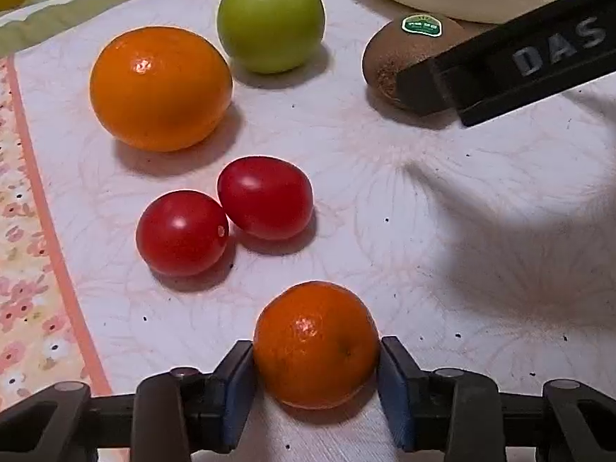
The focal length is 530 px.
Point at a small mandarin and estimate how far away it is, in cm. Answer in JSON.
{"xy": [317, 344], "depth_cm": 13.3}
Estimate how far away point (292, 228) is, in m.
0.188
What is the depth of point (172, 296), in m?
0.185
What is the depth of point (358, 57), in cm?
27.0
